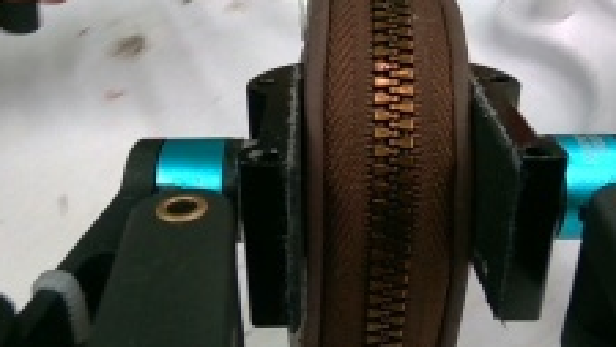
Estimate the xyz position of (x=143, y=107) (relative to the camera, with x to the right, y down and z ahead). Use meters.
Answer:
(-0.090, -0.037, 0.331)

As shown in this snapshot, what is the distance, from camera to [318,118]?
9.6cm

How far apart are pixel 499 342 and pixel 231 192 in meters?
0.136

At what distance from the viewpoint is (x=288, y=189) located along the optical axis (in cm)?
8.1

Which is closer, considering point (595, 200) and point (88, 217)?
point (595, 200)

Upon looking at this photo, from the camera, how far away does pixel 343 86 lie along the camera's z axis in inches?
3.74

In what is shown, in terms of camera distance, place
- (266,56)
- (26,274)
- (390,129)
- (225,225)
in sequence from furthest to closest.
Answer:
(266,56) > (26,274) > (390,129) > (225,225)

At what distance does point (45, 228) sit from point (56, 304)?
0.226 meters

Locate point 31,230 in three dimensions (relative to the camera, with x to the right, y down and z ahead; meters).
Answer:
(-0.125, 0.026, 0.275)

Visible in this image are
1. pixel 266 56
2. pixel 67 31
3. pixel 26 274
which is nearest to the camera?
pixel 26 274

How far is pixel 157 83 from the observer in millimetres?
347

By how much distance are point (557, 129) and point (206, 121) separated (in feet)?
0.560

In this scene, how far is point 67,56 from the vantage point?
1.288 ft

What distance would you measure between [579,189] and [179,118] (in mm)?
258

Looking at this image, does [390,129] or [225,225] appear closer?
[225,225]

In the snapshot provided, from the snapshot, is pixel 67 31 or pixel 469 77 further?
pixel 67 31

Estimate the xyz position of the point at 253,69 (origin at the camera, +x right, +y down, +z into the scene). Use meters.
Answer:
(-0.031, -0.060, 0.338)

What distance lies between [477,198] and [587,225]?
2.1 cm

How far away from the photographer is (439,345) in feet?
0.342

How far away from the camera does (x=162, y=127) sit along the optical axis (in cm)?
31.4

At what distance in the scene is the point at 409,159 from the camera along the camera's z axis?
0.091 m

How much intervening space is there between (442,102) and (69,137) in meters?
0.275

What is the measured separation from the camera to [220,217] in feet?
0.239
